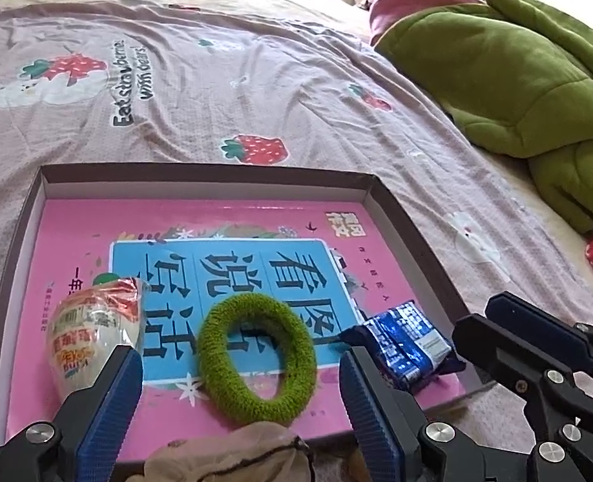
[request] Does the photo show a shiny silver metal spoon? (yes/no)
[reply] No.
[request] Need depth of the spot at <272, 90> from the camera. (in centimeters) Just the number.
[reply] 51.4
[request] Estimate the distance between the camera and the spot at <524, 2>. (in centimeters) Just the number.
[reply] 61.8
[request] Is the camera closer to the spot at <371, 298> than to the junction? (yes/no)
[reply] No junction in view.
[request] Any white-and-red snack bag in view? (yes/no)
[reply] Yes.
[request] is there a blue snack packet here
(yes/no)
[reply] Yes.
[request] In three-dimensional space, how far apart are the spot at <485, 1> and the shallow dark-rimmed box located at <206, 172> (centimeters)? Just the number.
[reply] 78.0
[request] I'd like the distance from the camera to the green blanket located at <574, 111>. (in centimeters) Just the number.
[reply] 51.4
